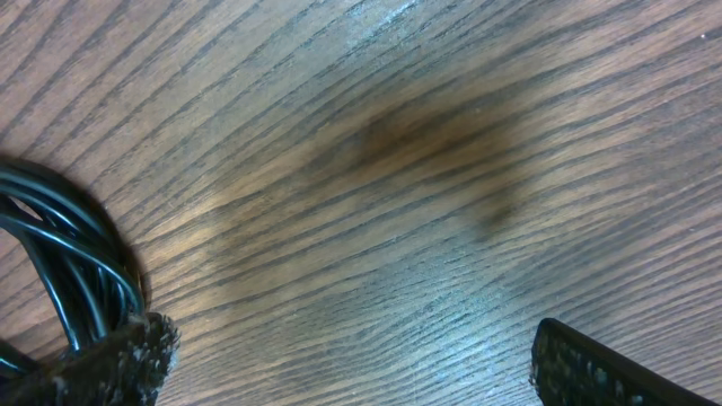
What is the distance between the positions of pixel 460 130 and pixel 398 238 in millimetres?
42

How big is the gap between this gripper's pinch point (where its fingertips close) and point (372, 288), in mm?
40

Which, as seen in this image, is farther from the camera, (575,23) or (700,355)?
(700,355)

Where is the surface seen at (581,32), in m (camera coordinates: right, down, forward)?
(0.064, -0.048, 0.103)

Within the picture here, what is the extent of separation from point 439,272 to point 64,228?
138 mm

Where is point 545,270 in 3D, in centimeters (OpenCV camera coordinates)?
(6.5, 2.4, 12.5)

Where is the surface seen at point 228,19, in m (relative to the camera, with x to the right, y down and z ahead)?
(-0.040, -0.056, 0.112)

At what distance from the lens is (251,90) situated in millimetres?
118

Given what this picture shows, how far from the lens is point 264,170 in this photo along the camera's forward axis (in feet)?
0.411

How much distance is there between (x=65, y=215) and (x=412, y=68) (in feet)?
0.435

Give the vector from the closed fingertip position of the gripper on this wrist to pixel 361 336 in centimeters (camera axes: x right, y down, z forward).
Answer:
(0.2, 1.7, 4.7)

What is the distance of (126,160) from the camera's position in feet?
0.425

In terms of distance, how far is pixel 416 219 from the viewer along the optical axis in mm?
125

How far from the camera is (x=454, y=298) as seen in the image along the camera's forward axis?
132mm

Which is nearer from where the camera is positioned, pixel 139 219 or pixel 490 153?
pixel 490 153

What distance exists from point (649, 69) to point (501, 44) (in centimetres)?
4.3

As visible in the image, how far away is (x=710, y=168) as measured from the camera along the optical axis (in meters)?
0.110

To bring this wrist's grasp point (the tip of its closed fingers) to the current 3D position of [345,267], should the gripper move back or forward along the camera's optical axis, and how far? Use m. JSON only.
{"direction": "forward", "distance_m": 0.038}

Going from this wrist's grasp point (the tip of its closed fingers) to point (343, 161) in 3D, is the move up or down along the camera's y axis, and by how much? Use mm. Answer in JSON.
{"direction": "up", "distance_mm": 48}

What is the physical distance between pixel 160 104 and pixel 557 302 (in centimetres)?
15.4

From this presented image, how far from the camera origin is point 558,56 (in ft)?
0.346

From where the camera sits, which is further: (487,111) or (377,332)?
(377,332)

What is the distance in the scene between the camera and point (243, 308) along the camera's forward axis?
143mm

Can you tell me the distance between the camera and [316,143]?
0.121m

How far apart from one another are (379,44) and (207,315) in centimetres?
12.0
